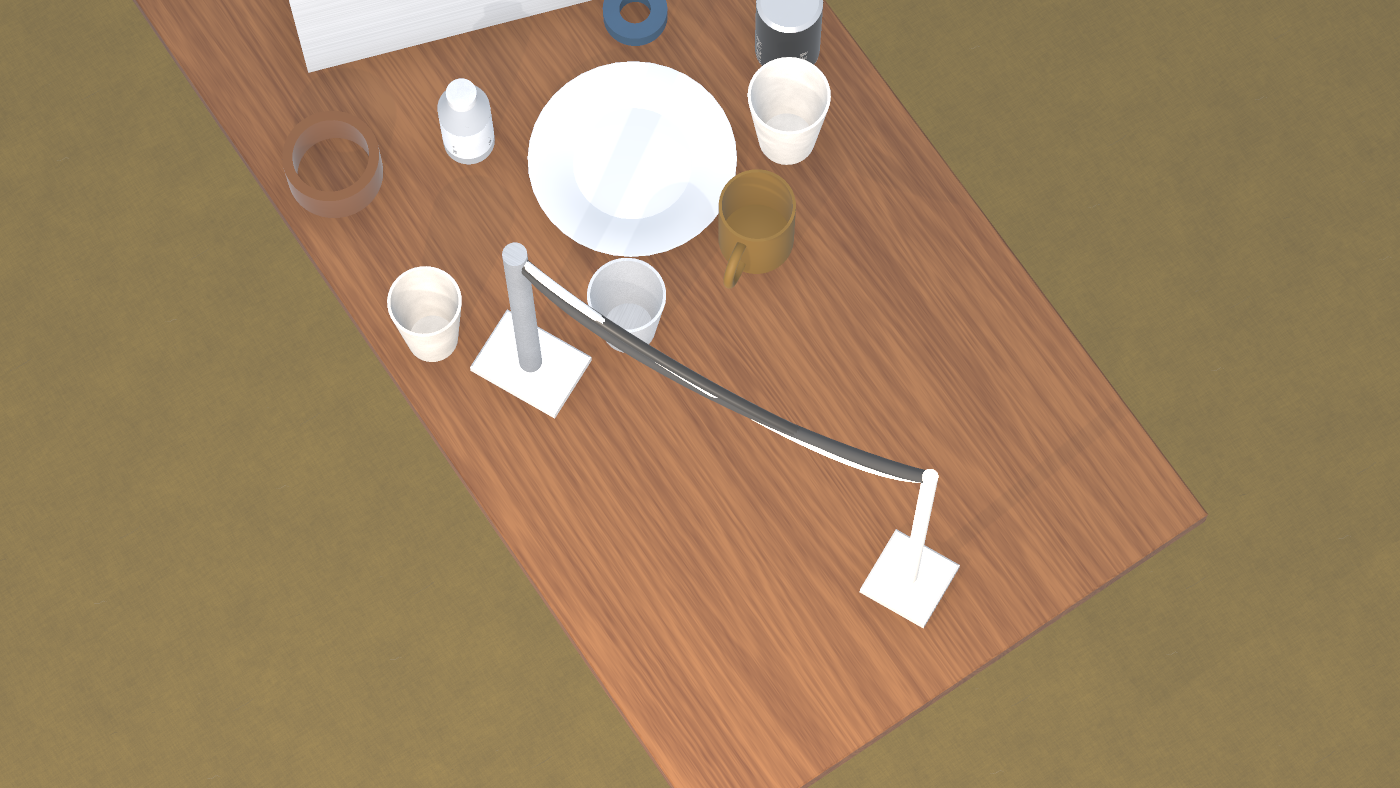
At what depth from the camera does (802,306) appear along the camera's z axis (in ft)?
12.032

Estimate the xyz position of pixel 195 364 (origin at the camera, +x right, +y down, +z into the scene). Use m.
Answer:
(-0.625, -0.037, 4.583)

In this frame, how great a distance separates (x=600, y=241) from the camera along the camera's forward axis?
367.2cm

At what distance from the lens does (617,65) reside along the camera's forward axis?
3.727 metres

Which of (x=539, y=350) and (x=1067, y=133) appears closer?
(x=539, y=350)

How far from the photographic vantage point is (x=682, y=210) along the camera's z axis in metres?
3.689

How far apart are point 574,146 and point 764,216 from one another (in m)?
0.205

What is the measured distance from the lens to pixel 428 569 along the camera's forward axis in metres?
4.502

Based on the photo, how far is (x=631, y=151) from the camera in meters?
3.713

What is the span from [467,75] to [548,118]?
0.329 ft

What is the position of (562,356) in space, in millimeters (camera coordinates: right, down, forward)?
(-135, -37, 3636)

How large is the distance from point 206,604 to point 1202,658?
120.8 cm

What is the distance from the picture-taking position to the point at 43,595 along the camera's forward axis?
449.4 centimetres

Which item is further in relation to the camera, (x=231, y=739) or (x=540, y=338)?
(x=231, y=739)

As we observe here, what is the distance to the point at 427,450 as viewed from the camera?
454.8 centimetres

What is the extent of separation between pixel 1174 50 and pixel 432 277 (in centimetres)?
145.7

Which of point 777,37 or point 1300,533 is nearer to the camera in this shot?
point 777,37
